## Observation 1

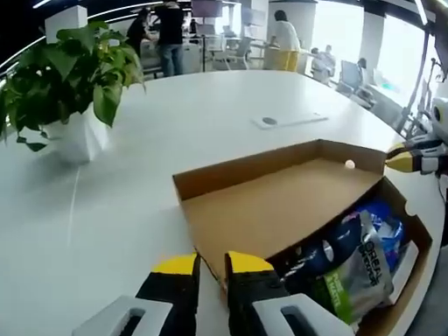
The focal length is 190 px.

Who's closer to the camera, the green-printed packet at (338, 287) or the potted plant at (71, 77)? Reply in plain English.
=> The green-printed packet is closer.
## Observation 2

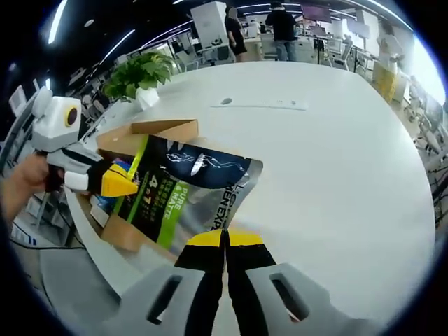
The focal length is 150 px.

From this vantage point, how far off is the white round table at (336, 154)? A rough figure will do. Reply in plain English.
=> 23 cm, roughly.
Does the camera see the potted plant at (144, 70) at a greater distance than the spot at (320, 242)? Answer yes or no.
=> yes
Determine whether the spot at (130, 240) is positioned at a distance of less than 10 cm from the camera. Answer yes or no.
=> no
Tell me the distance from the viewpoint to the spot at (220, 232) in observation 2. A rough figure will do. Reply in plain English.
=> Somewhere near 10 cm.
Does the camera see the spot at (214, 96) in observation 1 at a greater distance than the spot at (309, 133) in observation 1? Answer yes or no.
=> yes
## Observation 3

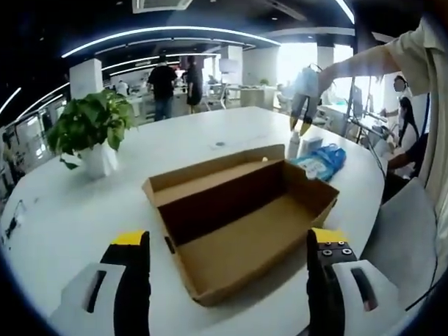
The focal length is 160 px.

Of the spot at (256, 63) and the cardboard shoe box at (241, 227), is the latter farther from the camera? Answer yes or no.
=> no
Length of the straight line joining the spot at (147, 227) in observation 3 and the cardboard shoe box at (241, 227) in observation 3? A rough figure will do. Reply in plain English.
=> Roughly 20 cm in a straight line.
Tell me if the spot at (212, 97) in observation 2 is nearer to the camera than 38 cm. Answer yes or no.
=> no
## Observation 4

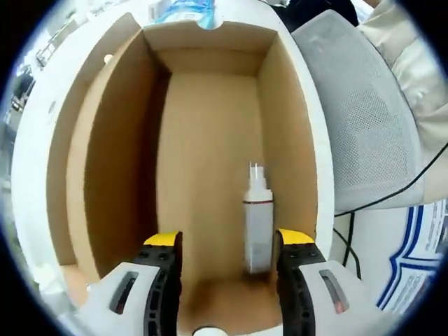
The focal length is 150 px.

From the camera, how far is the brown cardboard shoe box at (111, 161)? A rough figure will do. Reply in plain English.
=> Looks like 9 cm.
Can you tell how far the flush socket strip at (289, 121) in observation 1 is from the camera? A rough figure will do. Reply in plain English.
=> That's 51 cm.
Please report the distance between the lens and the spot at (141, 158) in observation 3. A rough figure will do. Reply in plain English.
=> Close to 55 cm.
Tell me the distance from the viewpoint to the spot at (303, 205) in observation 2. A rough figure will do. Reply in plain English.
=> About 20 cm from the camera.
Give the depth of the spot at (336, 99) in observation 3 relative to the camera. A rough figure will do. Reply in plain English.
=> 302 cm from the camera.
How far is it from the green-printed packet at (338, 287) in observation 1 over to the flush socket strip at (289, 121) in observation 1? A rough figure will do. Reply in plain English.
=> 46 cm
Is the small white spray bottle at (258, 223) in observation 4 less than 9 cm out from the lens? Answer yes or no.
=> no
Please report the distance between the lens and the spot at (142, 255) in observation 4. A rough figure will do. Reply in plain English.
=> Roughly 6 cm.
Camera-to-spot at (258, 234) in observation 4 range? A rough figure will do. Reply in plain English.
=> The depth is 13 cm.
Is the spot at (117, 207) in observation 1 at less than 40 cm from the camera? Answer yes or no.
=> yes
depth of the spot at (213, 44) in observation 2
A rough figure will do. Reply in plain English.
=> Somewhere near 273 cm.
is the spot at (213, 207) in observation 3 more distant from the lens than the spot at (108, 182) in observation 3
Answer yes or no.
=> no
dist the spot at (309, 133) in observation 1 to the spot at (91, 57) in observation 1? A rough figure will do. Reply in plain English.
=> Looks like 54 cm.
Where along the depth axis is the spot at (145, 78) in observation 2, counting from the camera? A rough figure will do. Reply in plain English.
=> It's roughly 50 cm from the lens.
